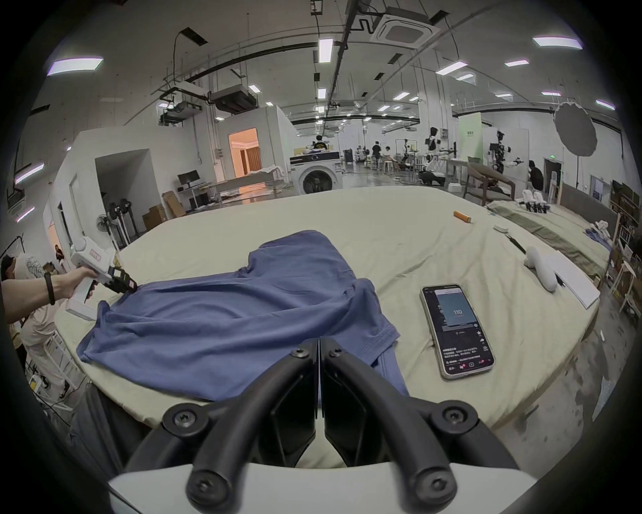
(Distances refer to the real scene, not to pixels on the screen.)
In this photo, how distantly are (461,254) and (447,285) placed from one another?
14.1 cm

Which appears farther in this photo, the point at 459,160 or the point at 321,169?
the point at 459,160

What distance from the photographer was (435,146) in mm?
3667

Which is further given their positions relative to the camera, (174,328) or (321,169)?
(321,169)

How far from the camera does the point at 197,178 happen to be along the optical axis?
5.080m

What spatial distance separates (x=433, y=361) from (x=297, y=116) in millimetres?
9512

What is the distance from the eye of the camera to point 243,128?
5.572 meters

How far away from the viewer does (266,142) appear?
19.476ft

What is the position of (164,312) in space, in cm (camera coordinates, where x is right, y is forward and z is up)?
(-32.3, 29.2, -11.3)

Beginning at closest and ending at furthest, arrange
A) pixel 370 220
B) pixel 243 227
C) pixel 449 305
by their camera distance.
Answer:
pixel 449 305 → pixel 370 220 → pixel 243 227

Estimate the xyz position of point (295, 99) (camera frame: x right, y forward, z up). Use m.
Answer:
(-1.174, 6.546, 7.075)

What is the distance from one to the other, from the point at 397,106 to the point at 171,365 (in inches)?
380.20

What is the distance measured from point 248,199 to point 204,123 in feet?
11.519

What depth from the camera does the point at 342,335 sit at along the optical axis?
222mm

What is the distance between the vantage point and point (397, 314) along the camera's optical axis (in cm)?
24.9

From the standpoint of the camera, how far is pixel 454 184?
3.459m

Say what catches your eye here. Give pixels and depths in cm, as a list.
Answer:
- phone [455,330]: 19.4 cm

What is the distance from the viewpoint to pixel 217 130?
17.657 ft
